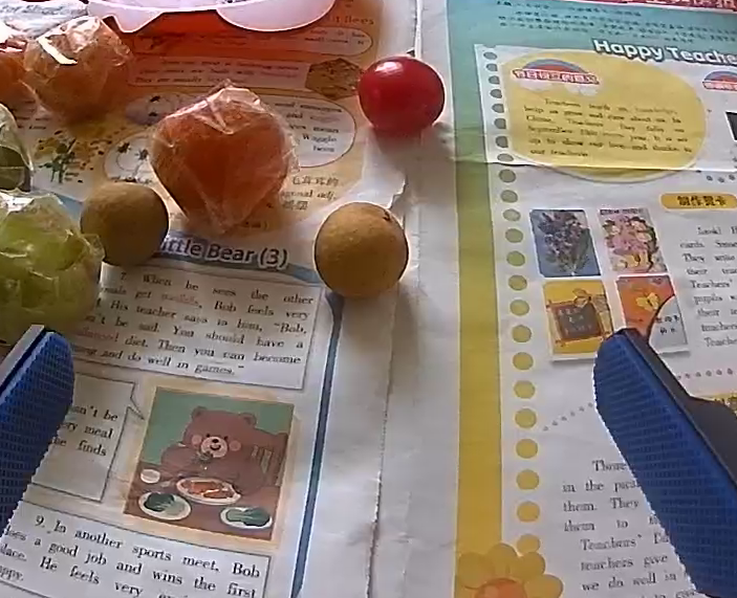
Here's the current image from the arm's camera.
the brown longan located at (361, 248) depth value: 6.6 inches
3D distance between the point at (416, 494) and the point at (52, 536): 3.6 inches
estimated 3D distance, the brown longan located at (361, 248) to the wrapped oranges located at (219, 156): 1.9 inches
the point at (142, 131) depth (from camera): 8.6 inches
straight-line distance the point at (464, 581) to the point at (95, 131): 7.6 inches
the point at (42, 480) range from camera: 5.8 inches
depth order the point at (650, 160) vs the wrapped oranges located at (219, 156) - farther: The point at (650, 160)
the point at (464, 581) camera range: 5.6 inches
